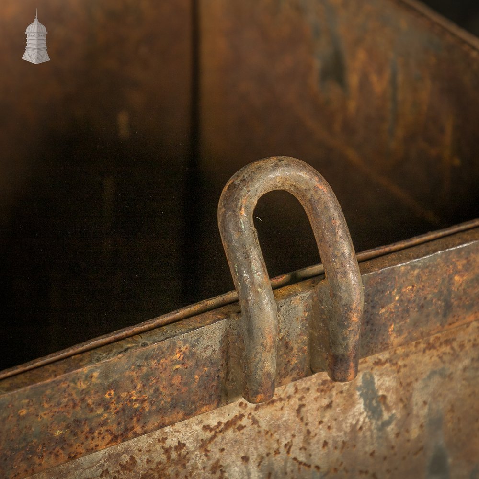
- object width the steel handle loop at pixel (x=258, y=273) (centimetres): 6.8
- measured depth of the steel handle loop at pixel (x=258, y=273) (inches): 22.8
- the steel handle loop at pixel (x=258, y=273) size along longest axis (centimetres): 13.0
